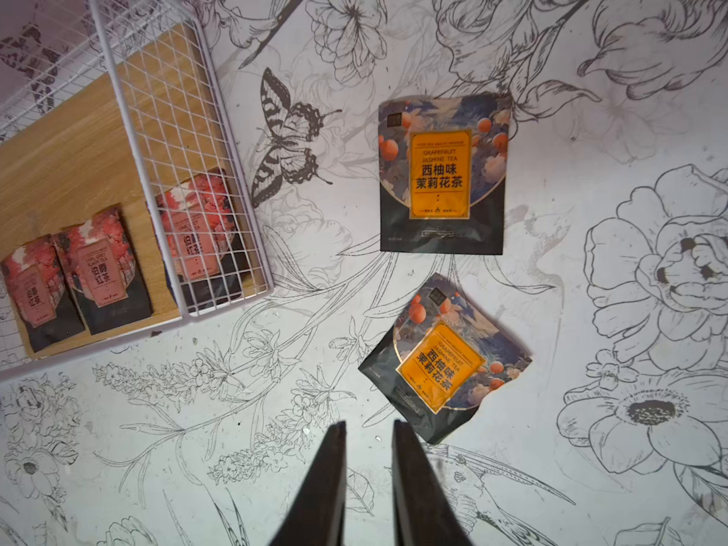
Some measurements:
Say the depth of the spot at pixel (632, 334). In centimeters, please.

17.8cm

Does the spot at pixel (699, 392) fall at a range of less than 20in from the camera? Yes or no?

yes

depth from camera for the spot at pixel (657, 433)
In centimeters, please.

18.1cm

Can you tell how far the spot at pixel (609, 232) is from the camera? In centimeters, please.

17.4cm

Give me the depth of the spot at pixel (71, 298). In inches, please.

11.4in

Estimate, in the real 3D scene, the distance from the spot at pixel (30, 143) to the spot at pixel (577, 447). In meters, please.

0.494m

